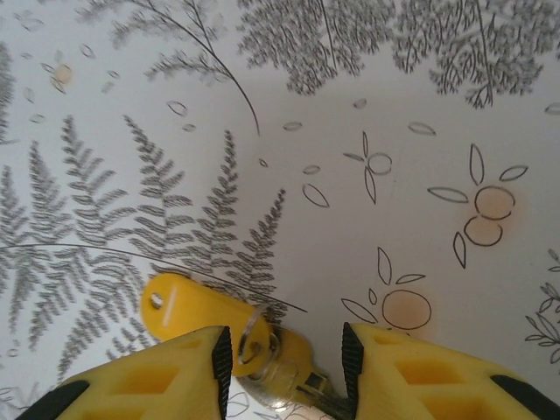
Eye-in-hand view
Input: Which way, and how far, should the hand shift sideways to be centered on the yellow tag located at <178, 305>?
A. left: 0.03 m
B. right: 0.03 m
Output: A
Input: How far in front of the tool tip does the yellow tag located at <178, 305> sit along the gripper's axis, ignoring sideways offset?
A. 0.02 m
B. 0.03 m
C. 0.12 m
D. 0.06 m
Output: A
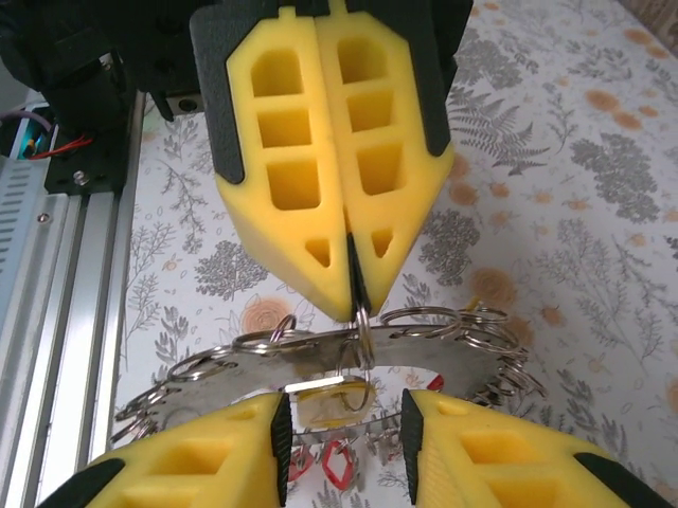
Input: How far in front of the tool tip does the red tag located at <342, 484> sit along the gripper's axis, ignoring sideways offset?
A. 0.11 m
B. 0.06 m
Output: A
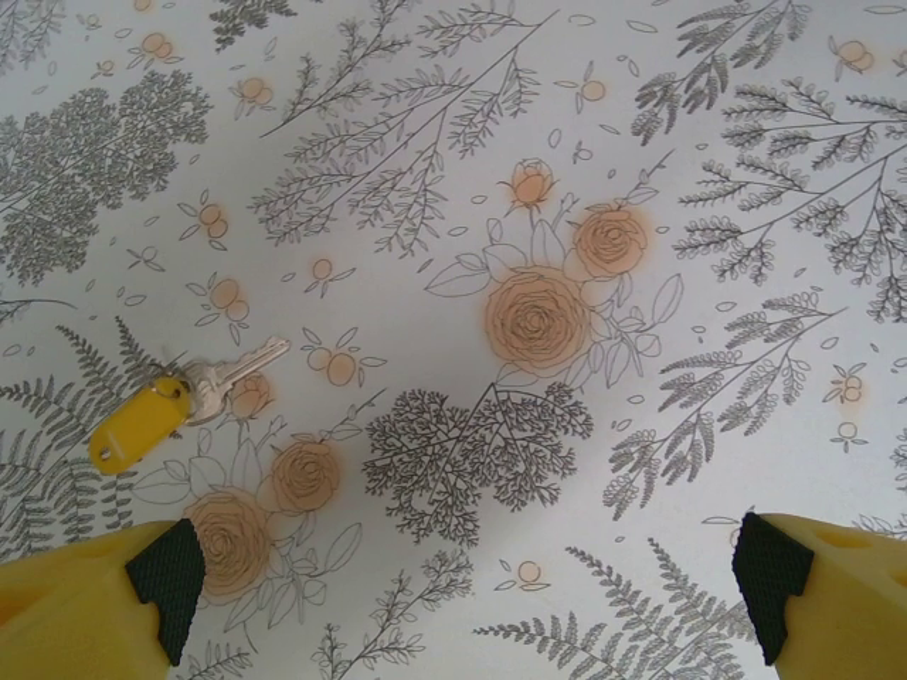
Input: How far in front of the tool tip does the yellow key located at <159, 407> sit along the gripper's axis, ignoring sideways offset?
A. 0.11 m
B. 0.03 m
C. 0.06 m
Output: A
